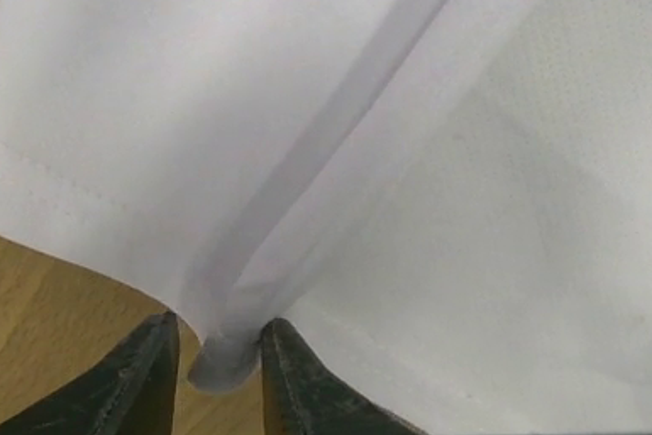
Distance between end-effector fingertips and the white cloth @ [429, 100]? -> 66 millimetres in a straight line.
